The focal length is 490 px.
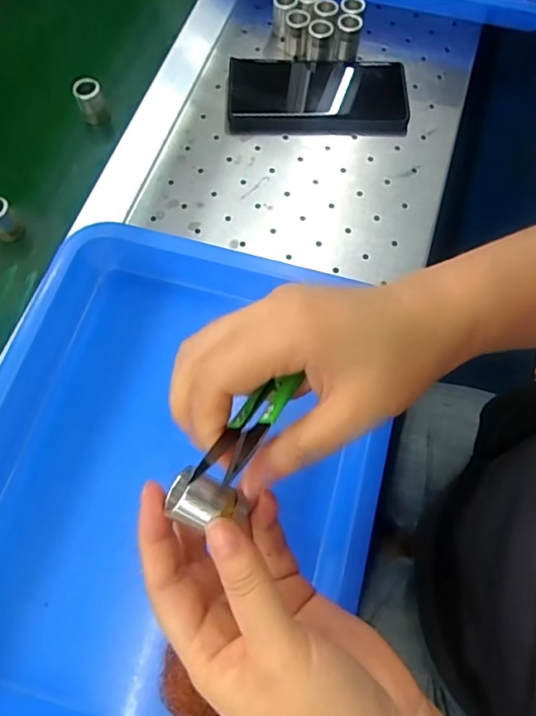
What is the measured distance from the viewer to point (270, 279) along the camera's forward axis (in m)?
0.36

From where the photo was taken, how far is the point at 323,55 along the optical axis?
1.531 ft

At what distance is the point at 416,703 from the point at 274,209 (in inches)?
13.59

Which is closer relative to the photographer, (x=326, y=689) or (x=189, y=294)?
(x=326, y=689)

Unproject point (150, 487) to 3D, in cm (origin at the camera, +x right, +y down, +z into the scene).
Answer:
(-5.0, 5.5, 21.0)

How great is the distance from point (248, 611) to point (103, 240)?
0.28m

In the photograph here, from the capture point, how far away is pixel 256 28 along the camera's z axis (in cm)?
50.1

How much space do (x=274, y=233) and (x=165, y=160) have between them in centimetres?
11.9

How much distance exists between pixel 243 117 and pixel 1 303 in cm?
26.1

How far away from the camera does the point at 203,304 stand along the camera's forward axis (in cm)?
38.3

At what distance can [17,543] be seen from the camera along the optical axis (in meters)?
0.31

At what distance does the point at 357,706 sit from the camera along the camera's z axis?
0.17 meters

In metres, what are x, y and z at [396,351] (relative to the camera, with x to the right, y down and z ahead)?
(0.052, -0.003, 0.199)

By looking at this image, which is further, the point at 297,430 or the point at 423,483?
the point at 423,483

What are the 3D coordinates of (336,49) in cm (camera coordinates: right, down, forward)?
(6.4, -29.0, 46.5)

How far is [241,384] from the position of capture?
185 millimetres

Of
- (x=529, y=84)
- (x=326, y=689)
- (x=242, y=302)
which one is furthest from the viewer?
(x=529, y=84)

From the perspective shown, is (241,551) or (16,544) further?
(16,544)

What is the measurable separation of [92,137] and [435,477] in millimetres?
473

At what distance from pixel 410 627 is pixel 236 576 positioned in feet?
1.10

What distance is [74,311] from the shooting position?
362mm

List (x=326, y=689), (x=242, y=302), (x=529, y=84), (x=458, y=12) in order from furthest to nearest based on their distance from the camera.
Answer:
(x=529, y=84)
(x=458, y=12)
(x=242, y=302)
(x=326, y=689)

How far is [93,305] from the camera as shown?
0.37 meters
